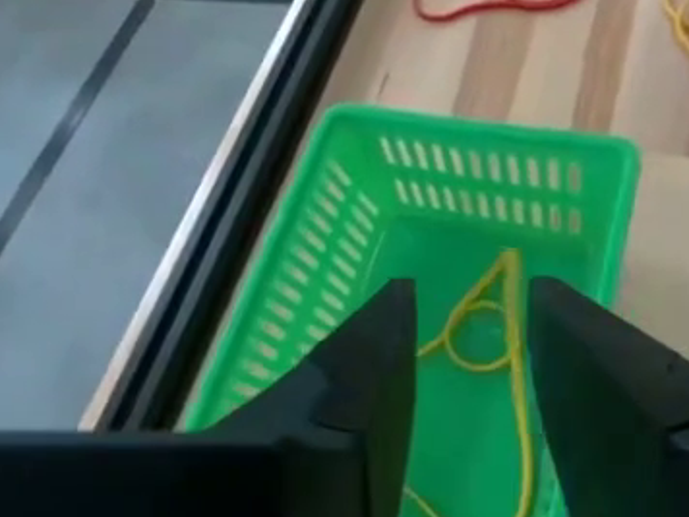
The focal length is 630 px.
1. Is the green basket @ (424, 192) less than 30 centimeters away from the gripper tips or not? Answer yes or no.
Yes
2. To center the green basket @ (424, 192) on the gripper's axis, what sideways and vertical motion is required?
1.0 centimeters to the left, then 2.6 centimeters down
